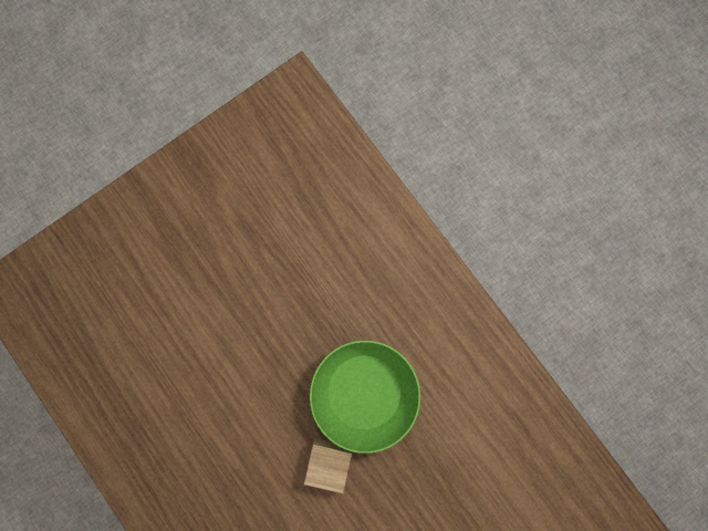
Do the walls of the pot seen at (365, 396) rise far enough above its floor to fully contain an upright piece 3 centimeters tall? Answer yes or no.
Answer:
Yes.
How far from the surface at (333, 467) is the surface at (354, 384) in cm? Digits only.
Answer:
11
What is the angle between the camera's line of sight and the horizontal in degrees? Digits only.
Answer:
83
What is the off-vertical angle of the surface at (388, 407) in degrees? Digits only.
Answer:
89
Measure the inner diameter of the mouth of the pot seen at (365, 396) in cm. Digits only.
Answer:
13
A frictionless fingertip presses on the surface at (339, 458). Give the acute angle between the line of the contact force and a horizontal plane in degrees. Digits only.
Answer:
90
